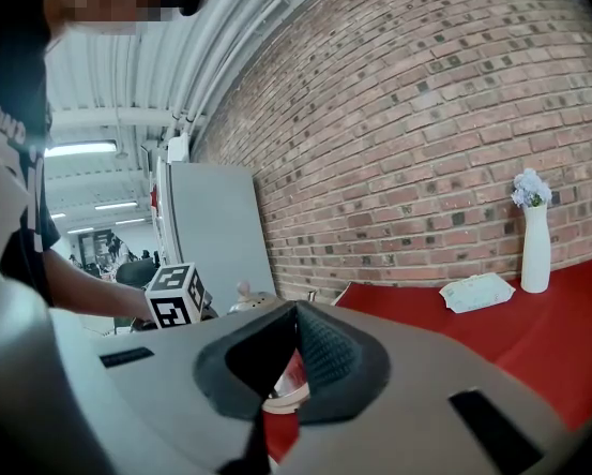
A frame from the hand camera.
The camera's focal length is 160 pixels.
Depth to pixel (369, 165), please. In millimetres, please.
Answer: The camera is 552mm from pixel (369, 165).
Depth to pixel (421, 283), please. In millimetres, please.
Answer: The camera is 508mm from pixel (421, 283).
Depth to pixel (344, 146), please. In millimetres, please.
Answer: The camera is 601mm from pixel (344, 146).
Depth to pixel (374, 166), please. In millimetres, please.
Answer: The camera is 543mm from pixel (374, 166).
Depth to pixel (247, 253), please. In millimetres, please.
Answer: The camera is 928mm from pixel (247, 253).
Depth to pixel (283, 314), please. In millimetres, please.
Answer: The camera is 92mm from pixel (283, 314).
